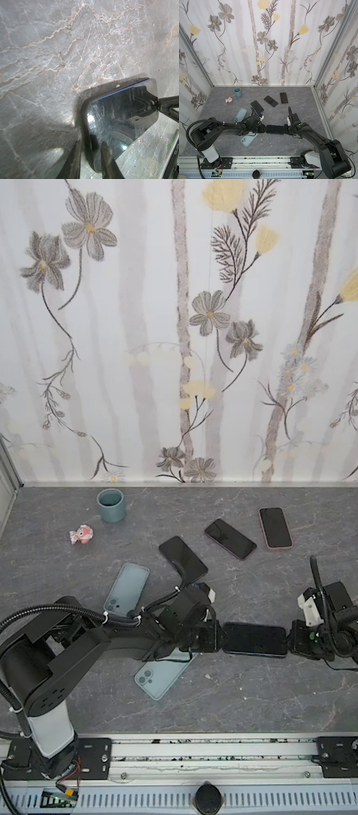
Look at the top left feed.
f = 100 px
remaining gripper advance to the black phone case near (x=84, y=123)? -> about 0.8 cm
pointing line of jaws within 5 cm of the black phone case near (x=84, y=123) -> yes
